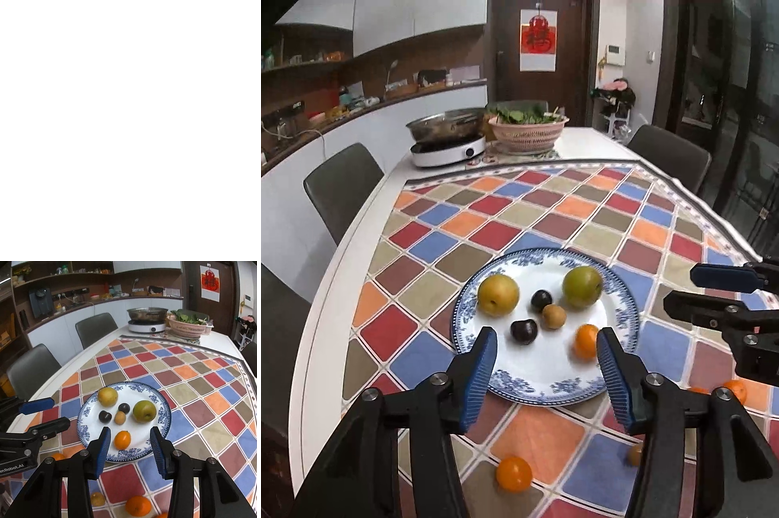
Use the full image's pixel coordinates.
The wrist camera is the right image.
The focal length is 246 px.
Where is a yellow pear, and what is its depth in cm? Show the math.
Position in the image: (497, 295)
Edge pixels: (498, 273), (498, 317)
Size in pixels = 317 - 273 = 44 px
Actual size ~ 4.8 cm
Distance = focal length * actual size / size in pixels = 246 * 4.8 / 44 = 26.8 cm
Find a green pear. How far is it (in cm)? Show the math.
Position in the image: (583, 282)
Edge pixels: (579, 266), (586, 308)
Size in pixels = sqrt((586 - 579)**2 + (308 - 266)**2) = 43 px
Actual size ~ 4.9 cm
Distance = focal length * actual size / size in pixels = 246 * 4.9 / 43 = 28.0 cm
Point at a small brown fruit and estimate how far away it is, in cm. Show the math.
Position in the image: (553, 316)
Edge pixels: (554, 304), (554, 330)
Size in pixels = 330 - 304 = 26 px
Actual size ~ 2.9 cm
Distance = focal length * actual size / size in pixels = 246 * 2.9 / 26 = 27.4 cm
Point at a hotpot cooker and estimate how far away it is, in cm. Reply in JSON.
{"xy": [448, 147], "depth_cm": 60.2}
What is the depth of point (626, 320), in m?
0.272
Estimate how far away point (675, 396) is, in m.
0.067
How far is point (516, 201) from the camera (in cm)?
48.2
